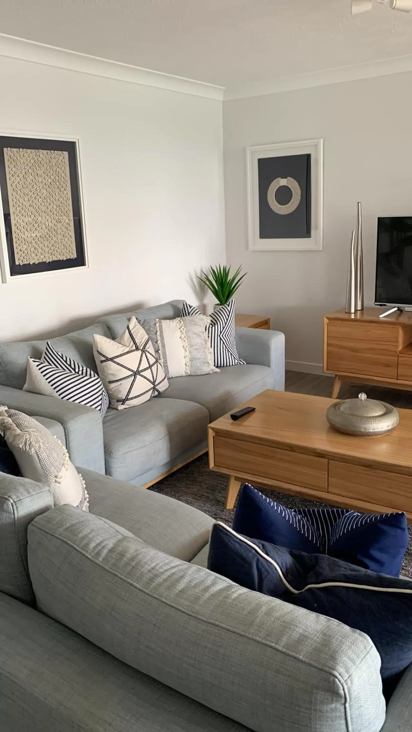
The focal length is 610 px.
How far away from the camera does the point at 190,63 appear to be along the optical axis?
12.8 ft

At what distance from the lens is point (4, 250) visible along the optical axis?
3.41m

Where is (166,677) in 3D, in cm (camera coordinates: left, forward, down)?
(7, 103, 53)

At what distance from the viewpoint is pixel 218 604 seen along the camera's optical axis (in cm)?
104

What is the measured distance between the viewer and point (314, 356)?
5.14 meters

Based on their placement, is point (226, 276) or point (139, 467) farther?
point (226, 276)

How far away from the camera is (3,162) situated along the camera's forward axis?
3371 mm

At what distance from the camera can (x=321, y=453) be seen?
2584 millimetres

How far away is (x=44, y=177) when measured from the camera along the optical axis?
11.8 feet

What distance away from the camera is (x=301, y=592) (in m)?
1.16

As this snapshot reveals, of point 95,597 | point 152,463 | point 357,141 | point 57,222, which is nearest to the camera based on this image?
point 95,597

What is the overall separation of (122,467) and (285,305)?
2784 millimetres

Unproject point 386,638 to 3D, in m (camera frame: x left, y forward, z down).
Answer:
(-0.31, 1.03, 0.46)

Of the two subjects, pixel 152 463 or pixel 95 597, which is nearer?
pixel 95 597

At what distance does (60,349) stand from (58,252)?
0.80 m

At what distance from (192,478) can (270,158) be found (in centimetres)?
289

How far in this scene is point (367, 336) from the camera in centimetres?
426

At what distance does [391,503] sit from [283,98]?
3.52 m

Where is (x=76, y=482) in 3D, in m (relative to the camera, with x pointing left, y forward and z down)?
(0.42, 1.96, 0.38)

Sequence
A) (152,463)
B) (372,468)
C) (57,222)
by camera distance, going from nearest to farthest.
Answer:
(372,468), (152,463), (57,222)

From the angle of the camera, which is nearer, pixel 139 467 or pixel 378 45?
pixel 139 467

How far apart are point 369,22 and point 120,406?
96.2 inches

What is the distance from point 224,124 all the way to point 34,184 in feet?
7.27
